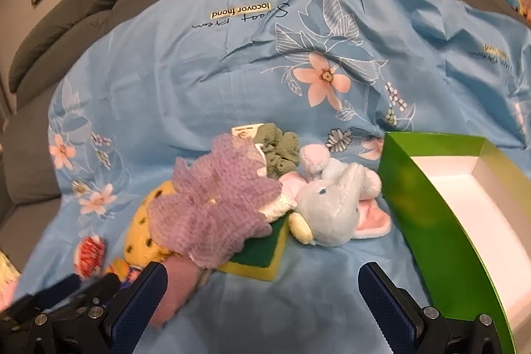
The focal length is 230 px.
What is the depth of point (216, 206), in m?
0.19
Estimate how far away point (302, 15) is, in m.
0.28
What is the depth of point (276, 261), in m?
0.20
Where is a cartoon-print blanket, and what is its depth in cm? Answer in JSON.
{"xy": [350, 56], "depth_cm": 27.6}
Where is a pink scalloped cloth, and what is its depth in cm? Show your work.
Pixel: (205, 222)
Opposite edges: (153, 239), (258, 174)
Apparent size = √((258 − 153)² + (239 − 174)²) = 123 px
Actual size ≈ 10.9 cm
Depth = focal length × actual size ÷ apparent size = 230 × 10.9 ÷ 123 = 20.4 cm
